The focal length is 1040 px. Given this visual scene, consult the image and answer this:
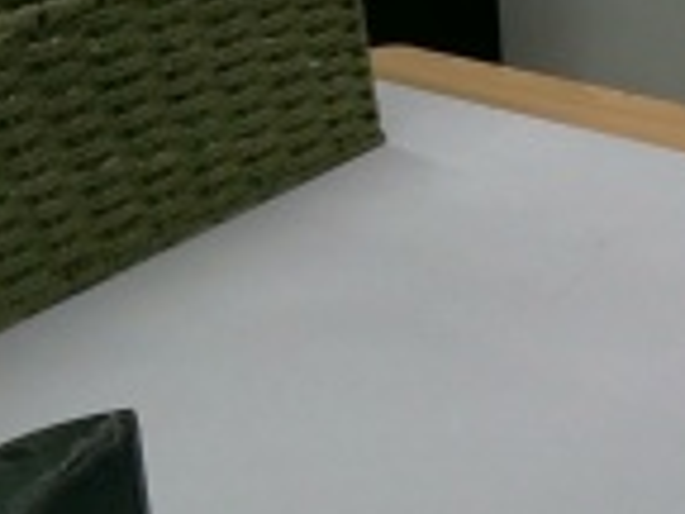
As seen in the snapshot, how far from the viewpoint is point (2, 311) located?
1.558 feet

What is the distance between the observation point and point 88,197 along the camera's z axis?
0.49 meters

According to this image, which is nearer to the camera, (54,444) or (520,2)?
(54,444)

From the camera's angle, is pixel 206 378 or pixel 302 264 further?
pixel 302 264

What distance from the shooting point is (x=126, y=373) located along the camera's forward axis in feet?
1.40

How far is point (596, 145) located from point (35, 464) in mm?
483

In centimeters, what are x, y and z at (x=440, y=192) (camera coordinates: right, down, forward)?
(5.0, -3.1, 51.9)

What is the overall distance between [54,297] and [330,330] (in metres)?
0.14

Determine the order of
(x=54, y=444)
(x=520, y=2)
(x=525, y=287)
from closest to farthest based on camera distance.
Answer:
1. (x=54, y=444)
2. (x=525, y=287)
3. (x=520, y=2)

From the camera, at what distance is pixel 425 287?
0.44 meters

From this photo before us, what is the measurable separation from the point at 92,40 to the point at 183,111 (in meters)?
0.05

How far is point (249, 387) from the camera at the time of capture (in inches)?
15.77

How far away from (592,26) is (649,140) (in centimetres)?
122.1

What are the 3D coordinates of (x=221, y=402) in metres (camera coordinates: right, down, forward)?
(-0.043, 0.054, 0.396)

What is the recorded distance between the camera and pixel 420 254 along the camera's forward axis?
467 millimetres

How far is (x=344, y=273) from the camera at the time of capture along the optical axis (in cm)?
46.5

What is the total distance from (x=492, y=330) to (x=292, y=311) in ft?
0.29

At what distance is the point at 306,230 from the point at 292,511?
0.653 feet

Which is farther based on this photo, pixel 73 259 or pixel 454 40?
pixel 454 40

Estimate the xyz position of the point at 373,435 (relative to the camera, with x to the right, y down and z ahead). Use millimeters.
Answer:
(11, 62, 360)

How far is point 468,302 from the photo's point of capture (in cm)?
42.5

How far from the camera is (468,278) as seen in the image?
0.44 meters

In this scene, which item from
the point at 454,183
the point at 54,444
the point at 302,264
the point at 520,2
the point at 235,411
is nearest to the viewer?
the point at 54,444
